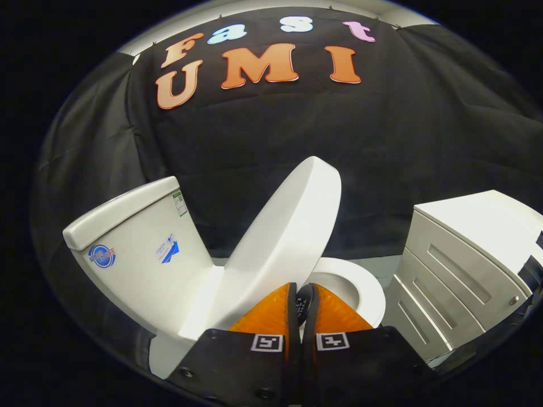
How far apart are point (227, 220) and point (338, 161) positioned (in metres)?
0.82

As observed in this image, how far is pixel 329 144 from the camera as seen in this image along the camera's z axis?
0.92 m

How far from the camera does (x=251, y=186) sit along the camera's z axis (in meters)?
1.08

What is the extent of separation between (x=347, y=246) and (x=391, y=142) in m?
0.87

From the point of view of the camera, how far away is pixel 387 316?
0.45 m

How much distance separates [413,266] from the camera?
359mm

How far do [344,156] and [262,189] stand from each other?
1.706 feet

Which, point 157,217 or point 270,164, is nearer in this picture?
point 157,217

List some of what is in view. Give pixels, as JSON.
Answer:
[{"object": "white cabinet", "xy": [465, 265]}, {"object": "tank", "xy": [137, 255]}, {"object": "seat", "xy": [363, 288]}, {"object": "toilet lid", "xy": [287, 237]}]

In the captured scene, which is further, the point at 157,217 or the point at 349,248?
the point at 349,248

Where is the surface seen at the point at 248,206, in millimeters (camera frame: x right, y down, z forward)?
(-148, 22, 1138)

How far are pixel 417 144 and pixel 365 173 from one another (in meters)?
0.43

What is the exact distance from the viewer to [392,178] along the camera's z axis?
0.93m

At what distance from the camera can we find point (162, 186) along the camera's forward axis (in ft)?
1.39

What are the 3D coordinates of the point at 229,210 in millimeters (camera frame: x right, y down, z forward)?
(-276, 51, 1168)

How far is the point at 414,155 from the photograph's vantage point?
2.733ft

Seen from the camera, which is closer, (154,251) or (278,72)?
(154,251)

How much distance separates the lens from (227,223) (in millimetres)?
1212
